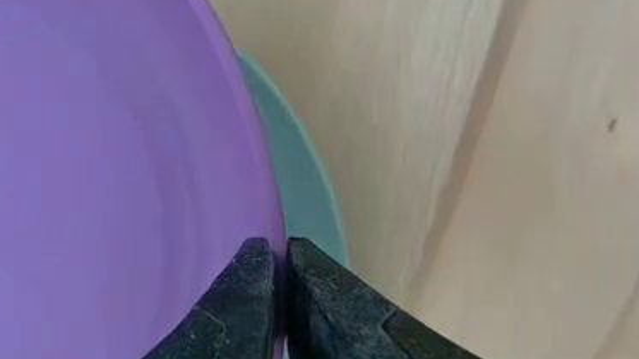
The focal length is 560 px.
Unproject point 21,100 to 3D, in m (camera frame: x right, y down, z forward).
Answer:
(-0.081, -0.022, 0.141)

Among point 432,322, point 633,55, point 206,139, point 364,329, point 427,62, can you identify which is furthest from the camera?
point 432,322

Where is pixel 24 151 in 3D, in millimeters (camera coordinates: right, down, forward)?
(-82, -8, 144)

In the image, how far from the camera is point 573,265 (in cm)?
31.4

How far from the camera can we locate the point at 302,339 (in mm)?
90

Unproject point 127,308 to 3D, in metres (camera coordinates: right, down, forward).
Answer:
(-0.053, 0.036, 0.149)

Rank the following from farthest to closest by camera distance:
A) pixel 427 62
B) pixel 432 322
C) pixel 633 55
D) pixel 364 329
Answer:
pixel 432 322 > pixel 633 55 > pixel 427 62 > pixel 364 329

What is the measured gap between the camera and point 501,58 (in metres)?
0.318

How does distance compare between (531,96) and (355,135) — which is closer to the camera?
(355,135)

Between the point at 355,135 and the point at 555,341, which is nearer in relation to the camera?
the point at 355,135

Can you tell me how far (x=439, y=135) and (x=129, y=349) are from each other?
0.117 metres

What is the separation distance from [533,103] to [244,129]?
0.236 metres

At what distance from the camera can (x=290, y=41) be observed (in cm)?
20.1

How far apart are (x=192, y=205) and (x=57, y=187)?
0.041 metres

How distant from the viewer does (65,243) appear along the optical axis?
149mm

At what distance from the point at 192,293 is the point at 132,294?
0.020 m

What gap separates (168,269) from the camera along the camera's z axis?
0.145m

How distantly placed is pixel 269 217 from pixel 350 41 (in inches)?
3.87

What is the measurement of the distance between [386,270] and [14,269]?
12.0 cm

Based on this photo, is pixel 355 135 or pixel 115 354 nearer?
pixel 115 354

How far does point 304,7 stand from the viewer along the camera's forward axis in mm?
198

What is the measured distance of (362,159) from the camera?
0.197m

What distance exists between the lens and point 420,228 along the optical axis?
193 millimetres
